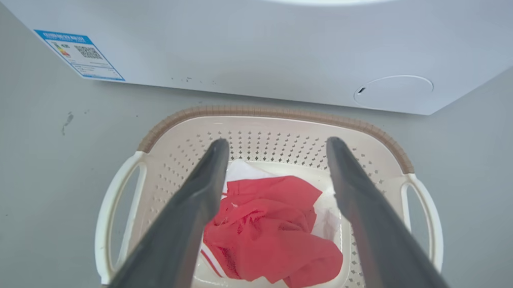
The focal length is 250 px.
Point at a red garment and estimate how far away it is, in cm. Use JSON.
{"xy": [261, 243], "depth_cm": 26.4}
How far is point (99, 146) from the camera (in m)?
0.399
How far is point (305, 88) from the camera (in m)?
0.390
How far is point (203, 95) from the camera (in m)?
0.437
